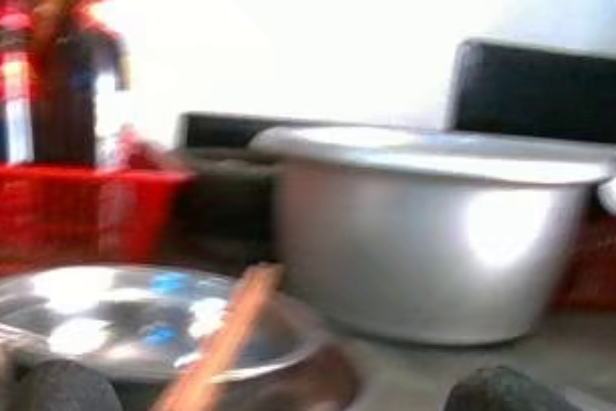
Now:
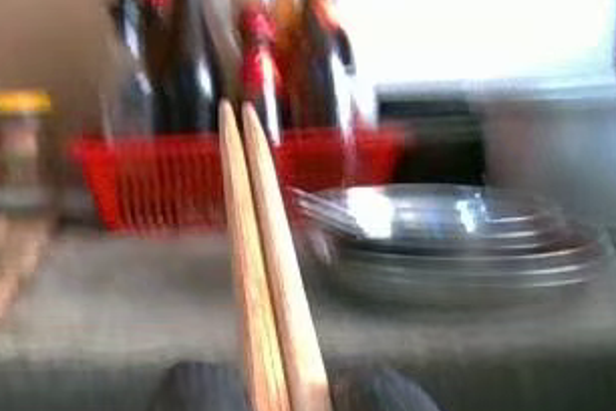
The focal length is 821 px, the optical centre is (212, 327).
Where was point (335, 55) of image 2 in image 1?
[101, 70]
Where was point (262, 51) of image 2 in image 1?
[14, 50]
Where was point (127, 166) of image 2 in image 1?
out of view
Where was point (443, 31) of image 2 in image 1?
[262, 53]
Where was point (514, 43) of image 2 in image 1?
[340, 78]
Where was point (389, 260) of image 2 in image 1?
hidden
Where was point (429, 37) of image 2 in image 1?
[245, 58]
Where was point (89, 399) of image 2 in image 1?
out of view
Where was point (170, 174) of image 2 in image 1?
out of view
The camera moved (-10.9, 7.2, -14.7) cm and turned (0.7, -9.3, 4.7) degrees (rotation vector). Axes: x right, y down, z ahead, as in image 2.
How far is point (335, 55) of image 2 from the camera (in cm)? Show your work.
Same point in image 1: (101, 70)
Lens distortion: small
With the camera's turn undone = (101, 70) rotated by (-0.7, 9.3, -4.7) degrees = (215, 88)
Shift in x = 215 − 335 = -120 px
Pixels from centre = 215 − 212 = 3 px
Depth = (focal length × move right − pixels from centre × move ahead) ÷ shift = (821 × (-10.9) − 3 × (-14.7)) ÷ (-120) = (-8948.9 − (-44.1)) ÷ (-120) = -8904.8 ÷ (-120) = 74.2 cm
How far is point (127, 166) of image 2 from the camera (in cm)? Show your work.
Same point in image 1: out of view, so can't triangulate
Estimated depth ≈ 72.5 cm
